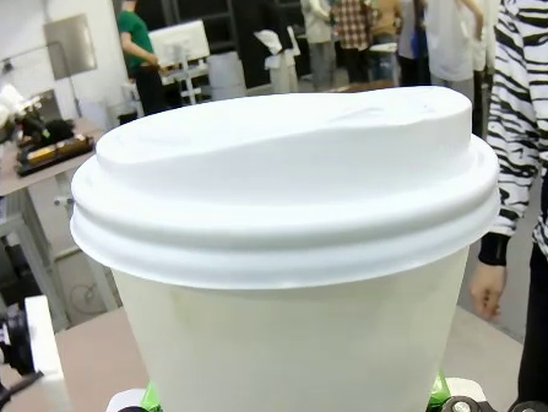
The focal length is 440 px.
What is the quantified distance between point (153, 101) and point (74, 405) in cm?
377.7

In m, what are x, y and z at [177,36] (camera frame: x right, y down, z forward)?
(-1.079, -1.919, 4.714)

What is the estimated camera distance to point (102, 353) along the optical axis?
73.6 cm

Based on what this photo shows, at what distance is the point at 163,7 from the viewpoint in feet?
19.07

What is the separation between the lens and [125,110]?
544.3cm

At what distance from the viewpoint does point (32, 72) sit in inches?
205.42

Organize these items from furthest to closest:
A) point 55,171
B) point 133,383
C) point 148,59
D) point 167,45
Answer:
point 167,45 > point 148,59 > point 55,171 > point 133,383

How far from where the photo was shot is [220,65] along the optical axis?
444.4cm

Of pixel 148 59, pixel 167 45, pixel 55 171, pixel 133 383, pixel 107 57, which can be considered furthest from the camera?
pixel 107 57

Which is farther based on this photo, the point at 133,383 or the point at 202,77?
the point at 202,77

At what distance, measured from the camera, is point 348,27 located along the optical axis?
443.3 centimetres

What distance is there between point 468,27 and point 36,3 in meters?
5.23

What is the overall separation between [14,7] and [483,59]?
551.0 cm

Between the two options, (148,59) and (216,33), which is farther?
(216,33)

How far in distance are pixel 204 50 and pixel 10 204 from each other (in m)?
3.57

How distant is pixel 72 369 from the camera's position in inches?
27.75

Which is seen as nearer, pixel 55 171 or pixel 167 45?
pixel 55 171

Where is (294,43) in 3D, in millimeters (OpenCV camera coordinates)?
(217, -1687, 4436)

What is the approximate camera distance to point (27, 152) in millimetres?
2022

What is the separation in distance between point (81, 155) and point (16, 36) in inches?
174.61

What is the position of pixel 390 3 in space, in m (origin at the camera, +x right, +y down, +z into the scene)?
(1.339, -2.356, 4.695)

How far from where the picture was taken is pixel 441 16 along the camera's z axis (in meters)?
2.67

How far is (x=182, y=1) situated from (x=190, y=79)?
184.2 centimetres
